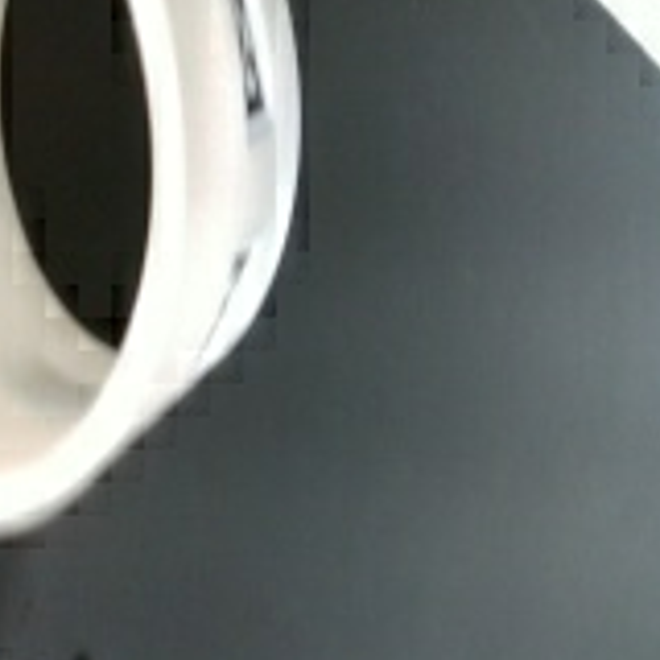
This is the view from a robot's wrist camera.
the point at column 521, row 616 or the point at column 179, row 253 in front: point at column 179, row 253
the point at column 604, row 294 distance to camera (inches): 7.9
distance the point at column 208, row 68 to the point at column 299, row 138 (inches): 3.2
the point at column 109, row 51 camera depth (inches): 7.5
range the point at column 604, row 294 to the point at column 179, row 253 (inches): 5.9
